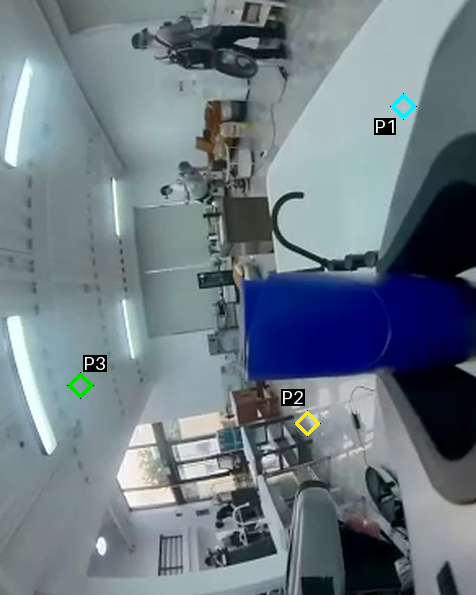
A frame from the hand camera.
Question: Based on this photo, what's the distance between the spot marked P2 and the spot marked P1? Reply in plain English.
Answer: Just about 10.3 feet.

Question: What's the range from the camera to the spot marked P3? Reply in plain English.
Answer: Maybe 9.7 feet.

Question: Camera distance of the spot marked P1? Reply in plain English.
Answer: 1.5 feet from the camera.

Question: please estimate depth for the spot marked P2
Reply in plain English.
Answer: 9.1 feet from the camera.

